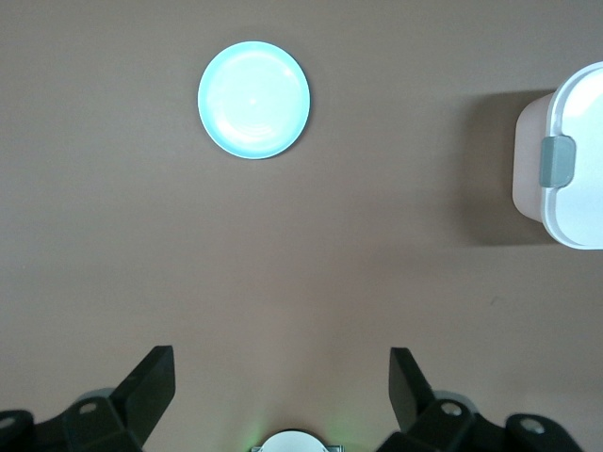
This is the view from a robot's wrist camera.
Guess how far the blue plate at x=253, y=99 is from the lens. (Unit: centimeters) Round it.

61

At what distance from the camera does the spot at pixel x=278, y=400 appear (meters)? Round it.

0.72

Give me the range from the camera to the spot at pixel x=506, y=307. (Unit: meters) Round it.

0.66

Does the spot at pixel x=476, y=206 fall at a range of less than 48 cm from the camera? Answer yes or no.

no

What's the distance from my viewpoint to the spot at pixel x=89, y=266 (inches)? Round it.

27

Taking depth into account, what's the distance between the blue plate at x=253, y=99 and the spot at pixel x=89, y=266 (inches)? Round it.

17

